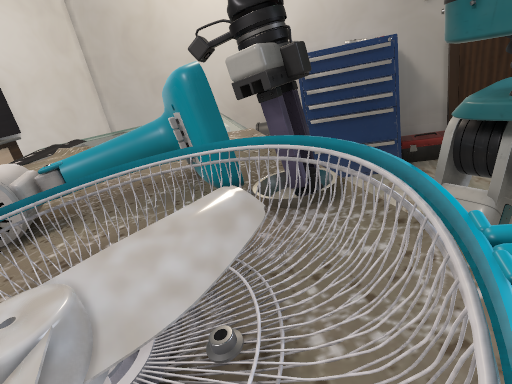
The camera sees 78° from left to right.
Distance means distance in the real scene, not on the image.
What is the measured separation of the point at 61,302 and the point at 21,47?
315.0 centimetres

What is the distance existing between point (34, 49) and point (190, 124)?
116.72 inches

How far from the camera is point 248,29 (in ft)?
1.17

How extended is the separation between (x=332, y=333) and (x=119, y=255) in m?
0.17

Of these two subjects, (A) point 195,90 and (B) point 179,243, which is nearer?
(B) point 179,243

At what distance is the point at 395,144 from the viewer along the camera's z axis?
236.6cm

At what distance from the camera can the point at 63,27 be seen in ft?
9.61

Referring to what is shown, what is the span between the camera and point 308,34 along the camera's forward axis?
2.63 metres

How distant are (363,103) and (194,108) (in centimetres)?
210.9

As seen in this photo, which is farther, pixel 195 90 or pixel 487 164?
pixel 487 164

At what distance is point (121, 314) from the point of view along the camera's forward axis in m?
0.21

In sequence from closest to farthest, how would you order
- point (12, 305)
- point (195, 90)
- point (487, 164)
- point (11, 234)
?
point (12, 305) → point (195, 90) → point (11, 234) → point (487, 164)

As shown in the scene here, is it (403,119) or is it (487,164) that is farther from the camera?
(403,119)

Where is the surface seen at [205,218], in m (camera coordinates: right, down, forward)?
(-0.043, 0.023, 0.272)

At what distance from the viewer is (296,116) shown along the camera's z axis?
425 millimetres

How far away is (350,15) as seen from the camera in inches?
99.09

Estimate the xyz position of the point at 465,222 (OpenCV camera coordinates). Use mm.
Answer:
(77, 11, 116)

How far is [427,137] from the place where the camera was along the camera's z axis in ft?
8.22

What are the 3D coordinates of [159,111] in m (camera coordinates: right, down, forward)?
(-0.970, -0.809, 3.191)

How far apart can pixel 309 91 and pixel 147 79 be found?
1677 millimetres

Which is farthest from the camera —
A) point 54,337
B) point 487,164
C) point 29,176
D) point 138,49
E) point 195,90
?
point 138,49

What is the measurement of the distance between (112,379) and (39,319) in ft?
0.24

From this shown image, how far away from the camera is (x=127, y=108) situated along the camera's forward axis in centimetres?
325.5
